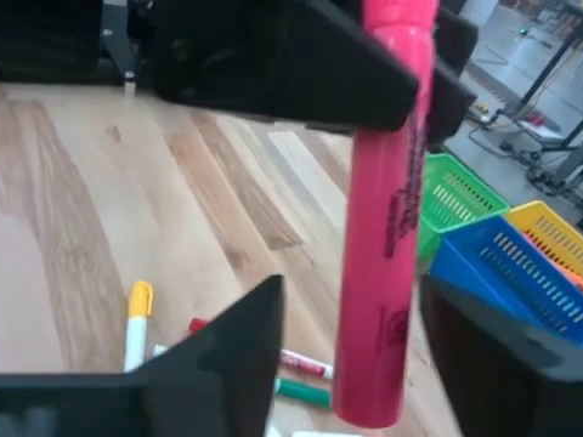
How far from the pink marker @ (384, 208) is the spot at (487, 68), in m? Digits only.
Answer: 4.517
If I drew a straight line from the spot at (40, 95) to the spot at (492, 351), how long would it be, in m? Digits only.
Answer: 0.504
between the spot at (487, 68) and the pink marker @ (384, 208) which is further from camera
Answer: spot at (487, 68)
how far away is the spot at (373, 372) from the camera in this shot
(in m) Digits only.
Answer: 0.089
